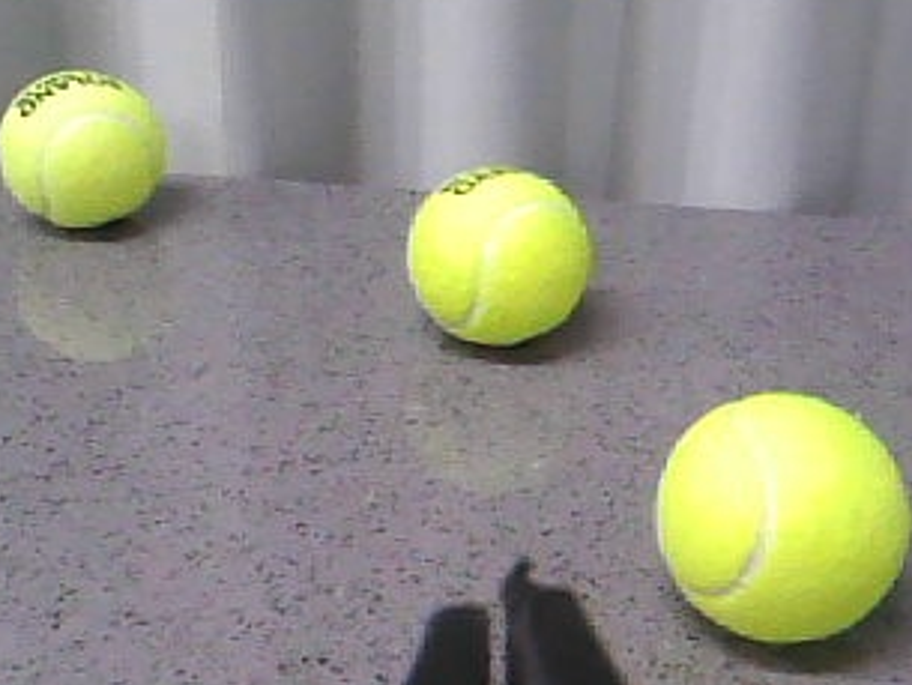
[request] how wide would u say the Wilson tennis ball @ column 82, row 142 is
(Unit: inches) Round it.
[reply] 3 inches
